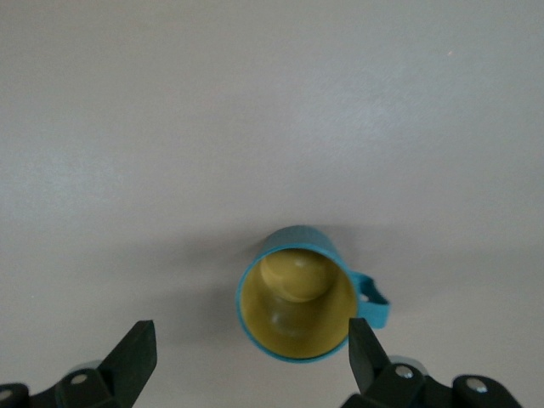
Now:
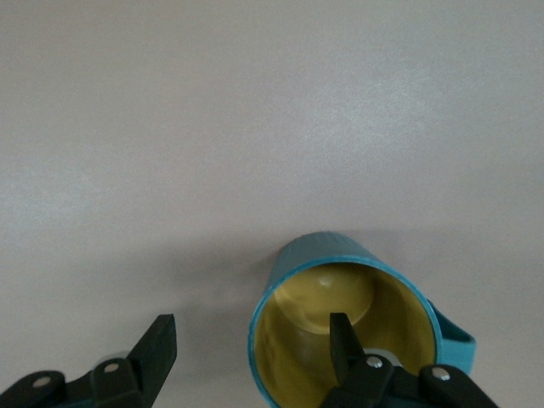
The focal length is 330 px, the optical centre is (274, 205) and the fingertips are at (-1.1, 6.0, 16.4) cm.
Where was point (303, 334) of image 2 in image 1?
[280, 301]
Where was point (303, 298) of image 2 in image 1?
[282, 274]
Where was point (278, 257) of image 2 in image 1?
[264, 242]
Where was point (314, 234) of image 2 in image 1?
[292, 226]
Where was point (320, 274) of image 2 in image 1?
[295, 256]
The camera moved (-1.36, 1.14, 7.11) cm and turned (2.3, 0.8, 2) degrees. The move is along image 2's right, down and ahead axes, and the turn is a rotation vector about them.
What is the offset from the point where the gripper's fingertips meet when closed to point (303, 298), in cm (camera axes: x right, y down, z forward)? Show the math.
Match in image 1: (282, 274)
Lens distortion: small
With the camera's turn undone = (282, 274) rotated by (-2.3, -0.8, -2) degrees = (280, 288)
Disparity in x = 280 − 303 = -23 px
Pixels from centre = 280 − 274 = 6 px
Depth = (focal length × move right − pixels from centre × move ahead) ÷ disparity = (330 × (-1.36) − 6 × 7.11) ÷ (-23) = (-448.8 − 42.66) ÷ (-23) = -491.46 ÷ (-23) = 21.4 cm
Right of the camera = (x − centre x) × depth ÷ focal length = (303 − 274) × 21.4 ÷ 330 = 1.9 cm
Down from the camera = (y − centre y) × depth ÷ focal length = (298 − 205) × 21.4 ÷ 330 = 6.0 cm
From the fingertips = (right, down, depth) − fingertips = (1.9, 6.0, 21.4) − (-1.1, 6.0, 16.4) = (3.0, 0.0, 5.0) cm
Between the fingers? no
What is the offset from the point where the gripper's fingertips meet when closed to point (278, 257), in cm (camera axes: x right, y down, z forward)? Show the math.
Match in image 1: (264, 242)
Lens distortion: small
With the camera's turn undone = (264, 242) rotated by (-2.3, -0.8, -2) degrees = (261, 256)
Disparity in x = 261 − 278 = -17 px
Pixels from centre = 261 − 274 = -13 px
Depth = (focal length × move right − pixels from centre × move ahead) ÷ disparity = (330 × (-1.36) − (-13) × 7.11) ÷ (-17) = (-448.8 − (-92.43)) ÷ (-17) = -356.37 ÷ (-17) = 21.0 cm
Right of the camera = (x − centre x) × depth ÷ focal length = (278 − 274) × 21.0 ÷ 330 = 0.3 cm
Down from the camera = (y − centre y) × depth ÷ focal length = (257 − 205) × 21.0 ÷ 330 = 3.3 cm
From the fingertips = (right, down, depth) − fingertips = (0.3, 3.3, 21.0) − (-1.1, 6.0, 16.4) = (1.4, -2.7, 4.6) cm
Between the fingers? no
